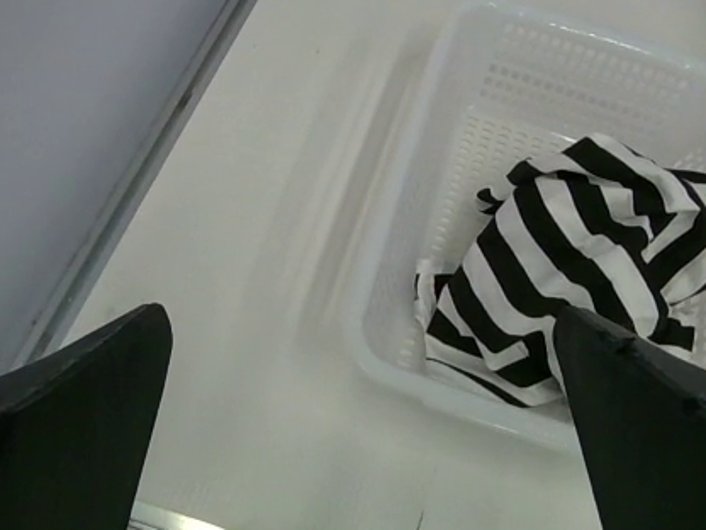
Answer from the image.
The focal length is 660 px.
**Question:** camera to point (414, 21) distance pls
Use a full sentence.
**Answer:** The scene depth at point (414, 21) is 659 millimeters.

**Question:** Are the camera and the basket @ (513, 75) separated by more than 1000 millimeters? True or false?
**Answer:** False

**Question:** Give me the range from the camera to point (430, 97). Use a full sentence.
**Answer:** Measured from the camera, point (430, 97) is 486 millimeters away.

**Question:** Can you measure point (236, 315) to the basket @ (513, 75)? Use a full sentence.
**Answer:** The actual distance between point (236, 315) and the basket @ (513, 75) is close to 317 millimeters.

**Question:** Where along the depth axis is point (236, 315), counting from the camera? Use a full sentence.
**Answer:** Point (236, 315) has a depth from the camera of 507 millimeters.

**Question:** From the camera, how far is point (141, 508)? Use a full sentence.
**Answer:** The image puts point (141, 508) at a depth of 445 millimeters.

